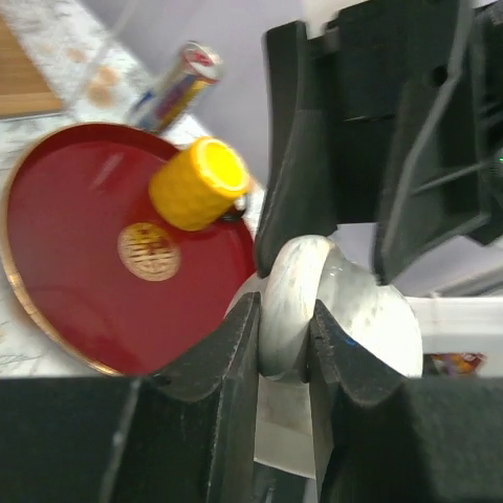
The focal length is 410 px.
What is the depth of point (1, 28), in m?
0.42
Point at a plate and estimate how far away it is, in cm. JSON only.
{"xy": [127, 288], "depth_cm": 41.8}
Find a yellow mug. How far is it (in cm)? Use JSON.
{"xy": [195, 189], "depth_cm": 45.5}
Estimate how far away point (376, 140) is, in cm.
19.3
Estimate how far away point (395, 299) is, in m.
0.17
